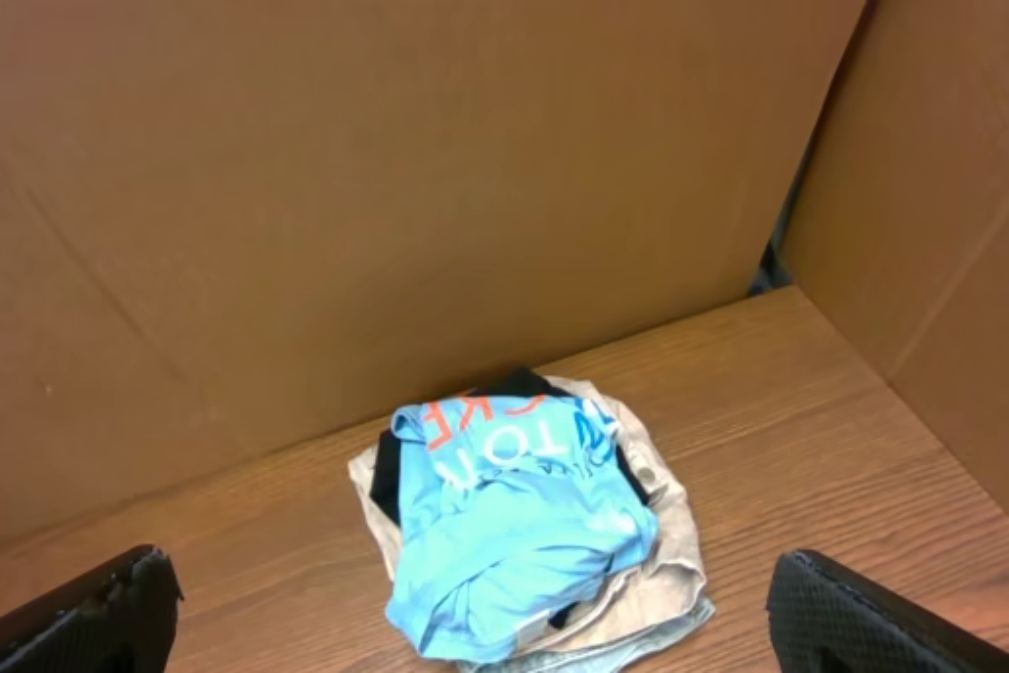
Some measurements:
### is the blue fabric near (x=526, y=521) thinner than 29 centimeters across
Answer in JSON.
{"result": true}

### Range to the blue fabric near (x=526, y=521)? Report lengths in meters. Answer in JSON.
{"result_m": 0.490}

